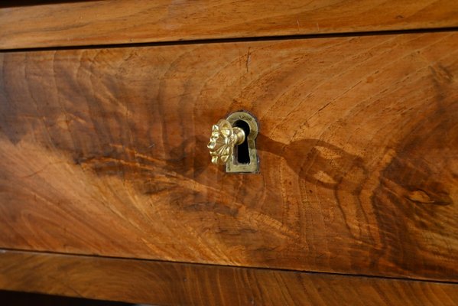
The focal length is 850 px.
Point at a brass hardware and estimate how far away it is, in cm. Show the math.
Location: (235, 143)
Edges: (234, 112), (235, 172)
Size in the image = sqrt((235 - 234)^2 + (172 - 112)^2) = 60 px
Physical size ≈ 3.0 cm
Depth = focal length * physical size / size in the image = 850 * 3.0 / 60 = 42.5 cm
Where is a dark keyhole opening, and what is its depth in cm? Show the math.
Location: (244, 145)
Edges: (242, 120), (242, 163)
Size in the image = 163 - 120 = 43 px
Physical size ≈ 2.2 cm
Depth = focal length * physical size / size in the image = 850 * 2.2 / 43 = 43.5 cm
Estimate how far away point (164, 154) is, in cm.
45.3
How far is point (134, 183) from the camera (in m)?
0.46
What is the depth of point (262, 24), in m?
0.43
